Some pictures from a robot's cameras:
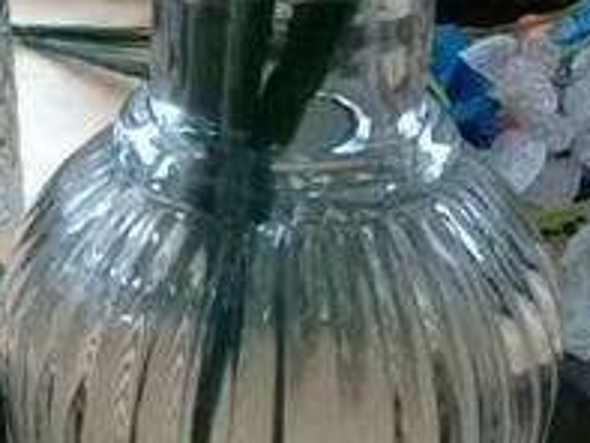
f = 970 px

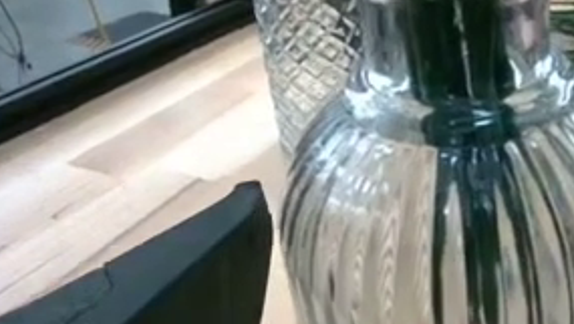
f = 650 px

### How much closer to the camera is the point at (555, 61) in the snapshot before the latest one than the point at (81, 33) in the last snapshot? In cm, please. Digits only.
317.6

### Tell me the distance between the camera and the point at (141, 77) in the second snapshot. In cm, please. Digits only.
42.0

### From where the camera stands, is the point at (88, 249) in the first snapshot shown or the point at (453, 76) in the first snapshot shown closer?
point at (88, 249) in the first snapshot shown

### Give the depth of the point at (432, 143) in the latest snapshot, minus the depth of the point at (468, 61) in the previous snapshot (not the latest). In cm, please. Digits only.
-15.7

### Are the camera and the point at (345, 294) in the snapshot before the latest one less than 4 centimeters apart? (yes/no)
no

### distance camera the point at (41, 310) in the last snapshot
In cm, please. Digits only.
7.2

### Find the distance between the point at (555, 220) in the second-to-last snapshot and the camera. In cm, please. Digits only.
23.4

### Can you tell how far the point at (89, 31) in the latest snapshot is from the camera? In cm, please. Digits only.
345.5

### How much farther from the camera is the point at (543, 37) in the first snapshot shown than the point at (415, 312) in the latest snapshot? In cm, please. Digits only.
16.3

